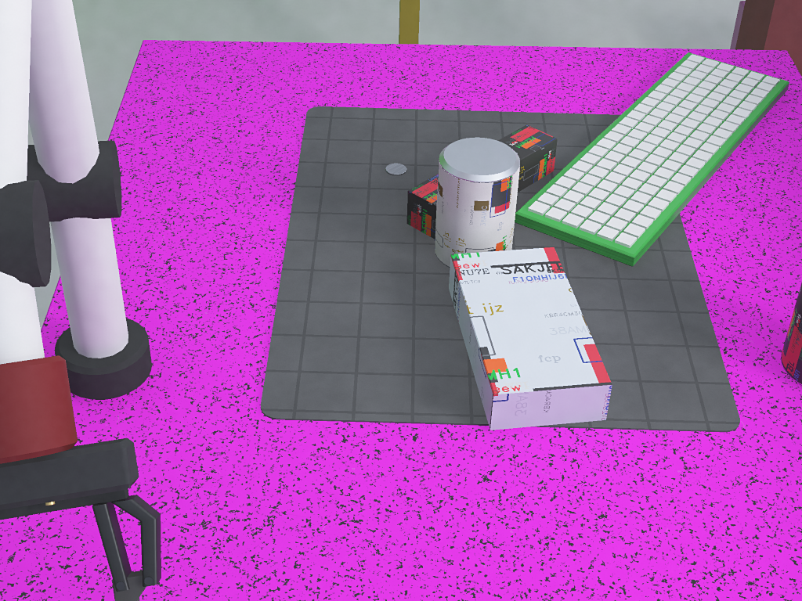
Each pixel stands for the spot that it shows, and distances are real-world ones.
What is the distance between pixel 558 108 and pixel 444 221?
0.35 m

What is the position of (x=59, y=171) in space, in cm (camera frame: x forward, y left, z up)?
(87.2, 24.5, 9.3)

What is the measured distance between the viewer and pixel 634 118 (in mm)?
1352

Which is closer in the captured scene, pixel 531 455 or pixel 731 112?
pixel 531 455

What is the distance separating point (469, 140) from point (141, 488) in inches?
17.34

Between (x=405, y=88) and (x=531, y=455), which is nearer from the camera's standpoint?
(x=531, y=455)

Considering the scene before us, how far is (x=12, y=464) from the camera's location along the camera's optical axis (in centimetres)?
64.3

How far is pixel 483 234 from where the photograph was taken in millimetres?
1112

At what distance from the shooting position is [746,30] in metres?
2.31

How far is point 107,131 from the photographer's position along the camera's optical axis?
2.94 m

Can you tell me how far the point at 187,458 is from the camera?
0.95m

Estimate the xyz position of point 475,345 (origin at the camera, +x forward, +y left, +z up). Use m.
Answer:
(1.017, -0.062, -0.038)

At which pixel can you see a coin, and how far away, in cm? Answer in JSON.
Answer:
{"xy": [395, 169], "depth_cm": 128.5}

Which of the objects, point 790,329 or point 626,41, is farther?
point 626,41

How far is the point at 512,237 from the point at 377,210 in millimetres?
155

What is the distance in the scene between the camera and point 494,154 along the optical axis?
1105 mm

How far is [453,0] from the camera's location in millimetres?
3576

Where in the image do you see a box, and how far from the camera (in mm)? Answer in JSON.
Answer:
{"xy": [527, 340], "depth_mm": 1007}

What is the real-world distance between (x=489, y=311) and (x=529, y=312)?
35 millimetres
